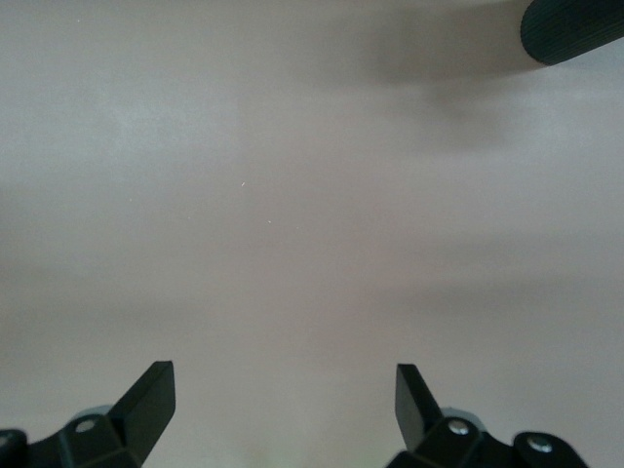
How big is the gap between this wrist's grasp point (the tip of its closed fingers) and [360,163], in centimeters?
43.3

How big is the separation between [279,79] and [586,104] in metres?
0.441

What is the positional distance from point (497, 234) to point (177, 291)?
0.506 metres

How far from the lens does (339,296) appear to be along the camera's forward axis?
1.959 feet

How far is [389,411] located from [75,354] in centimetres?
53.6

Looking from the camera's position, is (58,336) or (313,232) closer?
(313,232)

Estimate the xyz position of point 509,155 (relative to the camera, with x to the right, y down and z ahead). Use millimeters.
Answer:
(286, -118, 551)

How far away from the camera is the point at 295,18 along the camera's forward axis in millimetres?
519

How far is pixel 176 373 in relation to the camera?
62.8 centimetres

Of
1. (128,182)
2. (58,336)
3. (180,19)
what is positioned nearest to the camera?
(180,19)

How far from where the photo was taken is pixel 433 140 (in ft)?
1.799

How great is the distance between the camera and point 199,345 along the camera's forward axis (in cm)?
61.7

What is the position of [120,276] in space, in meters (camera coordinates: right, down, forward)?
(-0.308, 0.065, 0.596)

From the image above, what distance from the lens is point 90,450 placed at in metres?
0.097

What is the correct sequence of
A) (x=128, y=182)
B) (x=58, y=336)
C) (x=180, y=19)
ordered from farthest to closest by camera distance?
(x=58, y=336) → (x=128, y=182) → (x=180, y=19)

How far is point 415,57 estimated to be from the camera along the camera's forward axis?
527 millimetres

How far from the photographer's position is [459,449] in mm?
96

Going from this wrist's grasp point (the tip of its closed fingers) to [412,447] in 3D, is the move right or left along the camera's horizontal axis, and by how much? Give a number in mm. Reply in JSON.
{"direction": "right", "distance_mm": 45}

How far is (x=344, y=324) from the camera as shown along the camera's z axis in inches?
23.86

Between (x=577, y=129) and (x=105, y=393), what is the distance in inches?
33.71

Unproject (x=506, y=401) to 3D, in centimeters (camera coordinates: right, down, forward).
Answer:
(32.3, 27.8, 62.8)

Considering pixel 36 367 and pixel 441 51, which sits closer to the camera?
pixel 441 51

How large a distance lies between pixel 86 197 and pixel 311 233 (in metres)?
0.349

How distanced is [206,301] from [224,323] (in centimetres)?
4.6

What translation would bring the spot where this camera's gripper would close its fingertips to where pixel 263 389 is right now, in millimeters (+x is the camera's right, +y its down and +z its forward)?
(-74, 199, 467)

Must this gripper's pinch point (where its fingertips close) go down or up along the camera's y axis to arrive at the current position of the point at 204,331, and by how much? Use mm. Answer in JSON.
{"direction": "down", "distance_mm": 97}

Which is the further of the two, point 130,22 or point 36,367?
point 36,367
